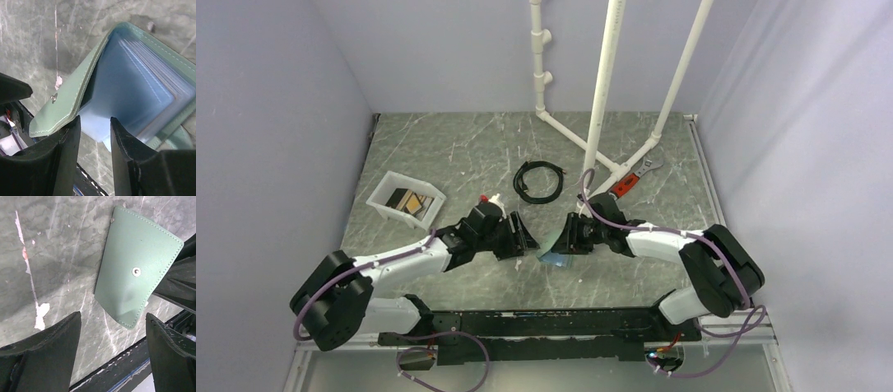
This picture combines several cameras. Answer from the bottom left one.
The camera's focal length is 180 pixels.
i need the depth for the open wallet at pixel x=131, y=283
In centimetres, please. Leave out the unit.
17.6
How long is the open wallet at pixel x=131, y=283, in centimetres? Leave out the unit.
10.3
